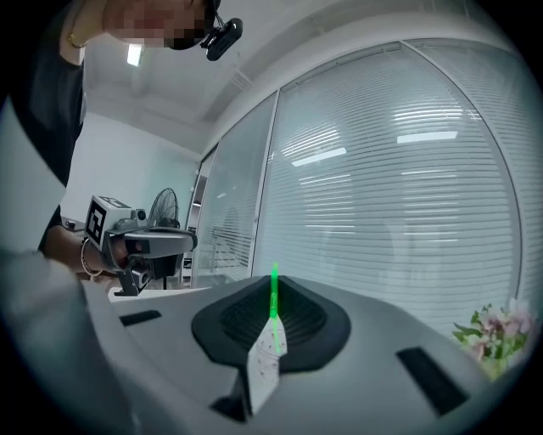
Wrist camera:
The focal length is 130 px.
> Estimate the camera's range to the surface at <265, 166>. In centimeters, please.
Approx. 75.1 centimeters.
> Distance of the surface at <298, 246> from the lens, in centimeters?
Approx. 51.5 centimeters.
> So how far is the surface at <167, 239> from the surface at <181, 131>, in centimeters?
Approx. 278.9 centimeters.
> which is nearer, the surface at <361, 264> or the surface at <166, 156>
The surface at <361, 264>.
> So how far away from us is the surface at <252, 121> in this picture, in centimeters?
Approx. 102.9 centimeters.
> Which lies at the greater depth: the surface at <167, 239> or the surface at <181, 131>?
The surface at <181, 131>.
